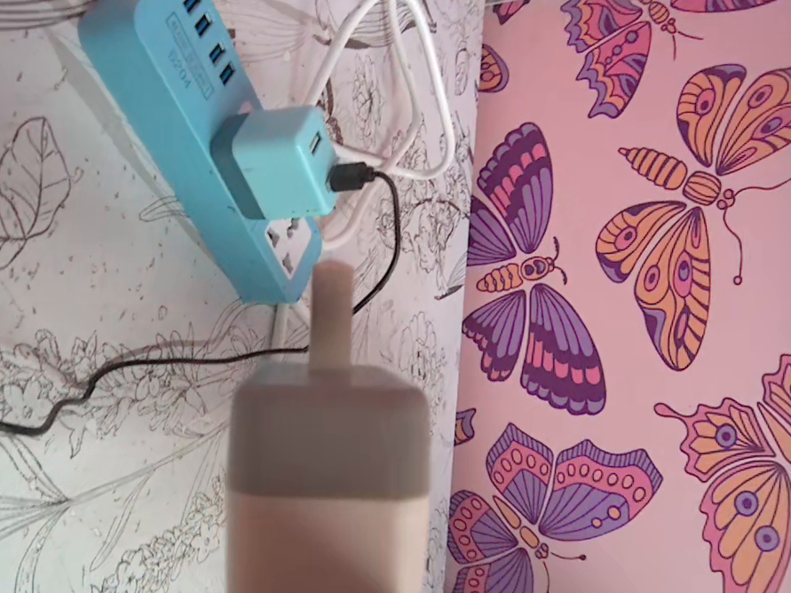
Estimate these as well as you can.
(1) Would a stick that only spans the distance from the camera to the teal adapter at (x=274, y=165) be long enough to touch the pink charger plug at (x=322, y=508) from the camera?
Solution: yes
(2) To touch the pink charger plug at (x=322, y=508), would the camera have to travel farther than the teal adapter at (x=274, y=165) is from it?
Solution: no
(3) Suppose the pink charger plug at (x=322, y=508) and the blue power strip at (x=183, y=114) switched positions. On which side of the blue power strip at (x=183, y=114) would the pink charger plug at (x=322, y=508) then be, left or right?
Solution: left
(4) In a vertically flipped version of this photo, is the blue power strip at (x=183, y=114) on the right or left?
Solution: left
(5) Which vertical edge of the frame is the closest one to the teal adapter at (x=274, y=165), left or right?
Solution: left
